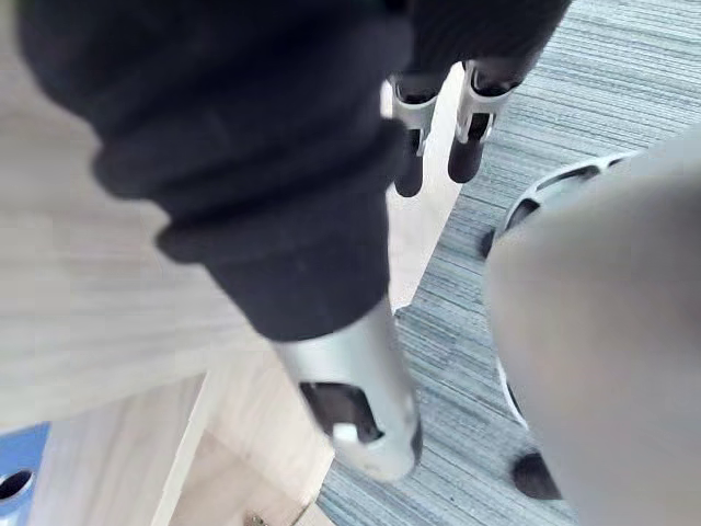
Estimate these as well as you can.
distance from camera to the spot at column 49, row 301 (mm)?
106 millimetres

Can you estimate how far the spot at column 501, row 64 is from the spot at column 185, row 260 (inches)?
4.0 inches

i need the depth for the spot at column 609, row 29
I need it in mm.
562 millimetres

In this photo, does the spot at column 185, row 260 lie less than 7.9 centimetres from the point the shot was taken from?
yes

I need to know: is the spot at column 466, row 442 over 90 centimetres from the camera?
no

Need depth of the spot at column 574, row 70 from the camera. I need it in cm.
57.3 centimetres

